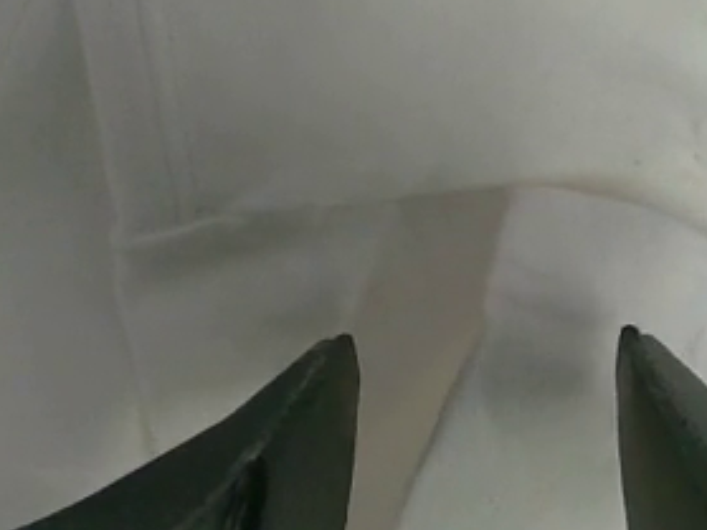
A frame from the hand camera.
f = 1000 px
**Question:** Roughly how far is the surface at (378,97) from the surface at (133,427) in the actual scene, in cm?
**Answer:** That's roughly 6.3 cm.

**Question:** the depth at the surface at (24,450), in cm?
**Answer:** 15.1 cm or so.

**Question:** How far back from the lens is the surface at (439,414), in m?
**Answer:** It's 0.166 m away.

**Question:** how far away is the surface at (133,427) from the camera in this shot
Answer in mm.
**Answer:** Around 157 mm.

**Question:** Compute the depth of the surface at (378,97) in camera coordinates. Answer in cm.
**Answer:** It's about 15.4 cm away.

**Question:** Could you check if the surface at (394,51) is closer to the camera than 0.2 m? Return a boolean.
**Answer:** True

